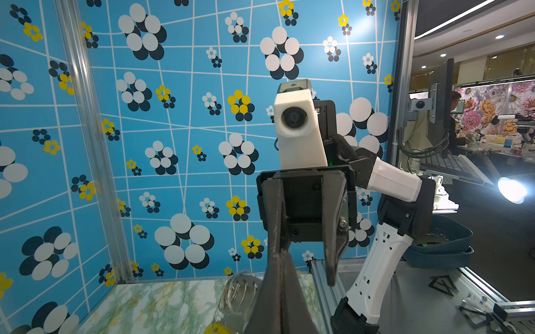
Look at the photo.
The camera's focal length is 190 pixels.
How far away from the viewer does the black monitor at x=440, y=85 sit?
20.5 inches
